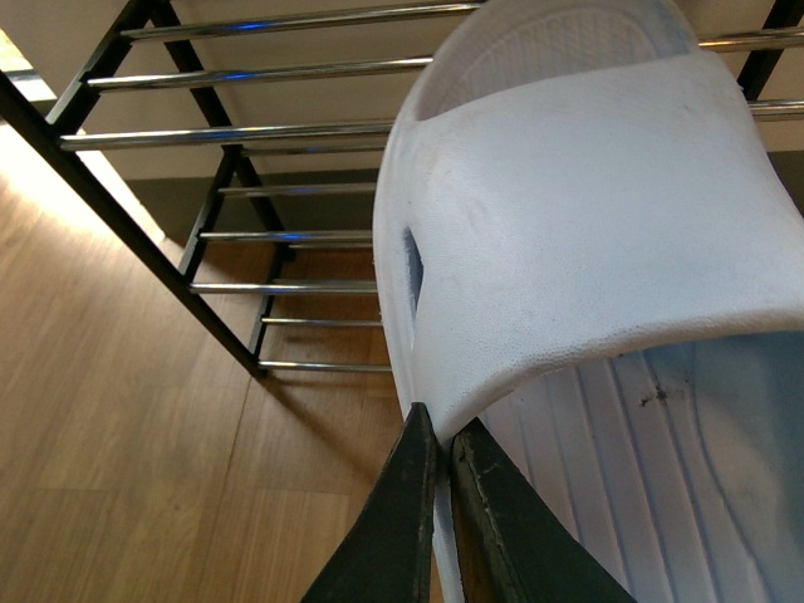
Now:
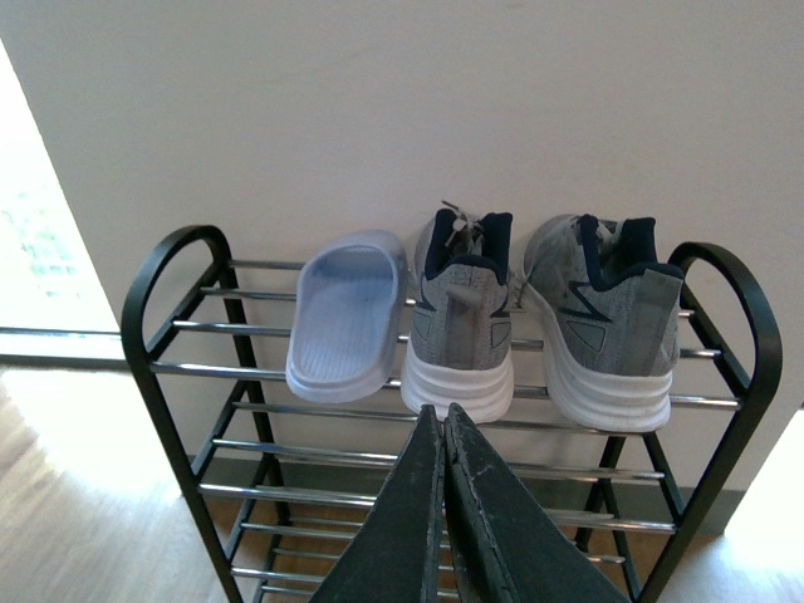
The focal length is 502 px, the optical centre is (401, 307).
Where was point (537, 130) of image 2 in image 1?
out of view
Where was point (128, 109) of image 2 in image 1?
out of view
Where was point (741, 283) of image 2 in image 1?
out of view
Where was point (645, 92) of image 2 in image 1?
out of view
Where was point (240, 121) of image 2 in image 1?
out of view
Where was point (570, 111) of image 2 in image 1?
out of view
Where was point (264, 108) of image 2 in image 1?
out of view
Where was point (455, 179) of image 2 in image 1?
out of view
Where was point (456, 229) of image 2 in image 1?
out of view
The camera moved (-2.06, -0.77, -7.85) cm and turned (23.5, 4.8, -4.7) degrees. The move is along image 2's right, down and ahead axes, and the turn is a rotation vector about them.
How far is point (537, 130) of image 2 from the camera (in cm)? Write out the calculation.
Match in image 1: out of view, so can't triangulate
Estimated depth ~ 46.6 cm
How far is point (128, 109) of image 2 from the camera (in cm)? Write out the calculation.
Match in image 1: out of view, so can't triangulate
Estimated depth ~ 48.8 cm
